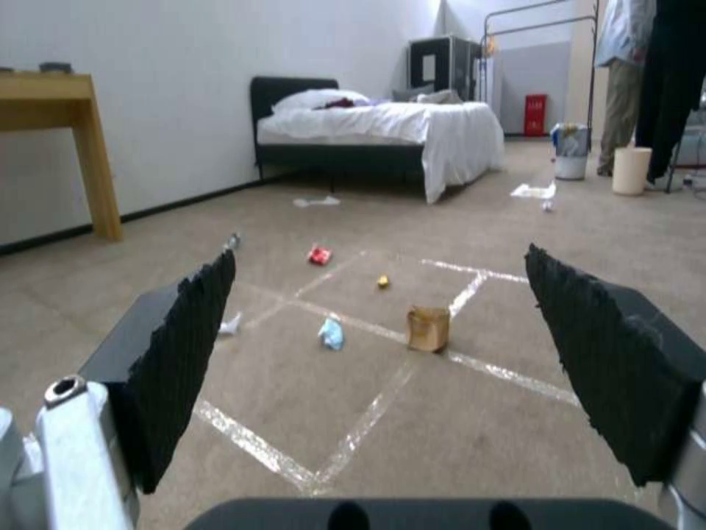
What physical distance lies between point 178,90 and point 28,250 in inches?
55.78

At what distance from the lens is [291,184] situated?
3.814m

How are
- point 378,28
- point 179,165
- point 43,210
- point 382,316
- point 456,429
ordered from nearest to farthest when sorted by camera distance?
point 456,429 < point 382,316 < point 43,210 < point 179,165 < point 378,28

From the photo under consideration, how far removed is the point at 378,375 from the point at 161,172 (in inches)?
105.67

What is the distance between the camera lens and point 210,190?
11.003 feet

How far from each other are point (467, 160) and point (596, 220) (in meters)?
1.143

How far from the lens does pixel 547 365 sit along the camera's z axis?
3.346ft

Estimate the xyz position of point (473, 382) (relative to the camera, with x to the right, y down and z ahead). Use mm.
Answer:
(329, 246, 986)

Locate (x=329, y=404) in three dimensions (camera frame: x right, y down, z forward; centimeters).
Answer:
(-6.6, 28.0, 94.8)

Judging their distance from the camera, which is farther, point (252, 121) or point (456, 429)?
point (252, 121)

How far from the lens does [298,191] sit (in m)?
3.475

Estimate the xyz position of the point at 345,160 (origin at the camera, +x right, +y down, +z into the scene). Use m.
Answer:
(-0.077, -0.683, 3.153)

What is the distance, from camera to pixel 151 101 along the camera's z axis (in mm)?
2867

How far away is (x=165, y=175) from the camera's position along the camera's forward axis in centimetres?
300.3

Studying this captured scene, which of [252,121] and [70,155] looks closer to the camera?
[70,155]

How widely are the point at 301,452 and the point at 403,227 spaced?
157.5 centimetres

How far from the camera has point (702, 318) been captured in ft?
3.876

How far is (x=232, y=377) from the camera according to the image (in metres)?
1.066

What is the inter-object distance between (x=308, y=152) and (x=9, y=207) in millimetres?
2147

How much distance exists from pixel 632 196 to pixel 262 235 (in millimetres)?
2638

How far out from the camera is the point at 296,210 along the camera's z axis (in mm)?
2795

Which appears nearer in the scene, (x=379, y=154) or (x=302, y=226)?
(x=302, y=226)

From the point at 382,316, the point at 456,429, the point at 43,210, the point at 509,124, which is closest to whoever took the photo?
the point at 456,429
